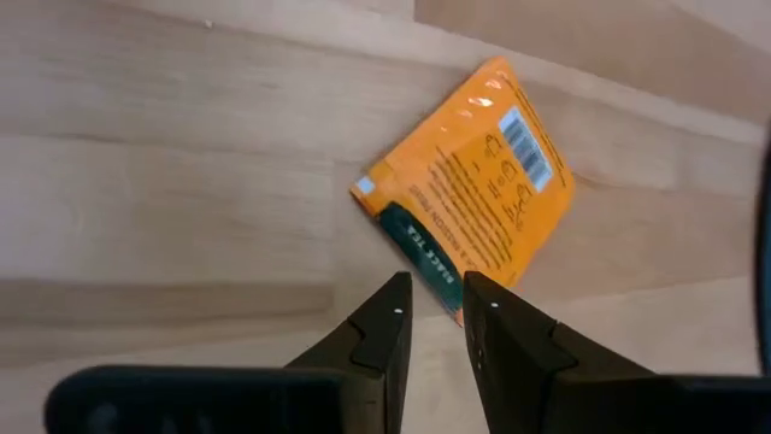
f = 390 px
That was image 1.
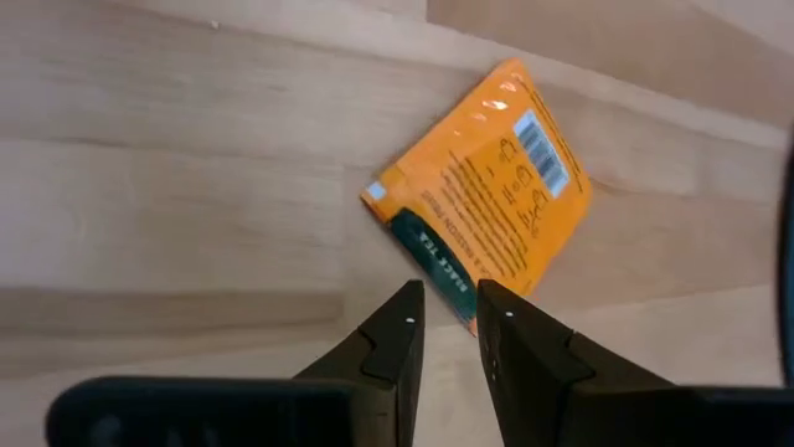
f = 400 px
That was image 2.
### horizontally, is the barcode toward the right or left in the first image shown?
right

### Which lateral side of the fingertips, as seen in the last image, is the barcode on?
right

